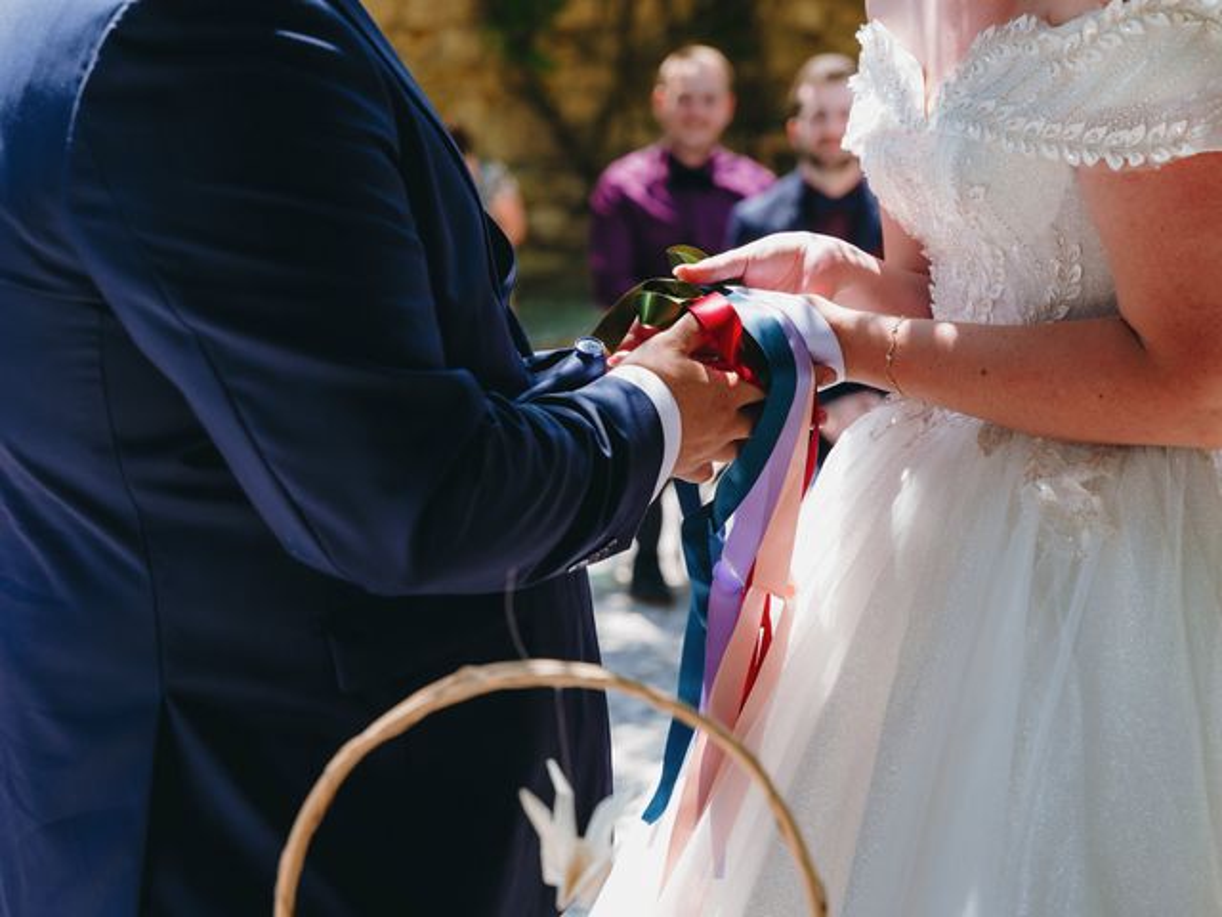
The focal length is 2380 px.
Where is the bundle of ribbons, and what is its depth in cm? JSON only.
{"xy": [737, 516], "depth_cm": 252.8}
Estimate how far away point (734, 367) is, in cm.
243.2
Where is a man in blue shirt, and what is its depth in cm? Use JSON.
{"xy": [818, 199], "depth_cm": 497.0}
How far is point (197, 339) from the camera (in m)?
2.139
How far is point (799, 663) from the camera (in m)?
2.594
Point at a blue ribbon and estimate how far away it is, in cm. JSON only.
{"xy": [715, 533], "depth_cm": 255.9}
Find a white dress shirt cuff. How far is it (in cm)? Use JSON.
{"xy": [663, 415], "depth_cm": 231.2}
